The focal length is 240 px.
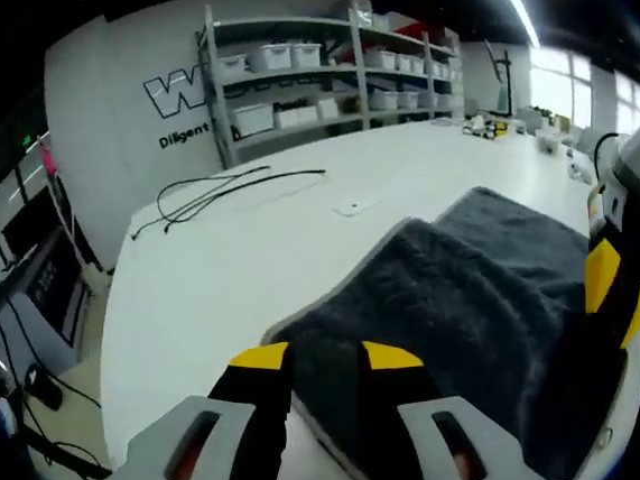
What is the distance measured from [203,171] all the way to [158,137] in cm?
62.6

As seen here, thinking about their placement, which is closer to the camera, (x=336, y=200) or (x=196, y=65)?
(x=336, y=200)

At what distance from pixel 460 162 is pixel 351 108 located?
8.897 feet

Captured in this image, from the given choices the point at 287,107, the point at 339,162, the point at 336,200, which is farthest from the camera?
the point at 287,107

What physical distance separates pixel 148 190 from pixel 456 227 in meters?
2.549

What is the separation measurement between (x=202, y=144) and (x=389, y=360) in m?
2.552

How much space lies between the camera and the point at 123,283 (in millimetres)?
327

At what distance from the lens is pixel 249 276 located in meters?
0.304

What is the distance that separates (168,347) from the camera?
214 mm

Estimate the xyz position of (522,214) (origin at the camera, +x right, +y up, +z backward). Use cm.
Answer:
(37.1, 4.6, -31.5)

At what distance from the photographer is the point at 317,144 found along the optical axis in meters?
0.947

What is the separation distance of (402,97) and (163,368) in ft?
12.008

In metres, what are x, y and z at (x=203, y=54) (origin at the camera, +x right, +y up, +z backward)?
(-1.156, 1.822, -1.590)

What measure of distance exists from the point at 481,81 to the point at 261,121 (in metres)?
4.843

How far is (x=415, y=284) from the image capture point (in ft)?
0.711

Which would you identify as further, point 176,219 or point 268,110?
point 268,110

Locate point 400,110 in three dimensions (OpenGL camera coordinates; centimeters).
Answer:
(107.4, 173.4, -271.5)

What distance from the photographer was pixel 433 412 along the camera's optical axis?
5.0cm

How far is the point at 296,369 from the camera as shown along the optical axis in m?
0.180

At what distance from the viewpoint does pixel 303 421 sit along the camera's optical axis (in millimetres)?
146

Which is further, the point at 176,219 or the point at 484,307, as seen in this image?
the point at 176,219

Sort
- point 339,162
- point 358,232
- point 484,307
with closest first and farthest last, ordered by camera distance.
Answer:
point 484,307 < point 358,232 < point 339,162

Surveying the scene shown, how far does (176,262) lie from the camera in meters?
0.356
